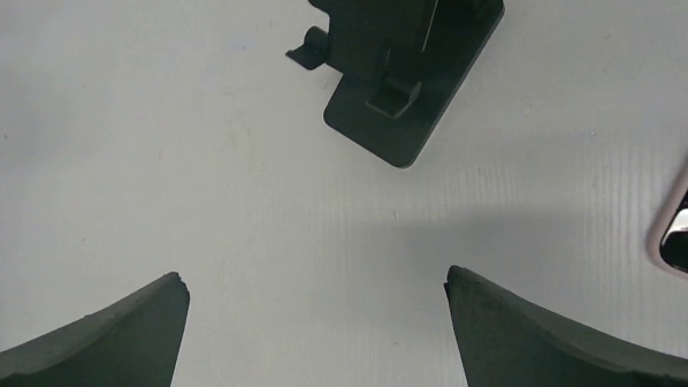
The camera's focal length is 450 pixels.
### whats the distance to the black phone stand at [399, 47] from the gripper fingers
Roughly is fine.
approx. 119 mm

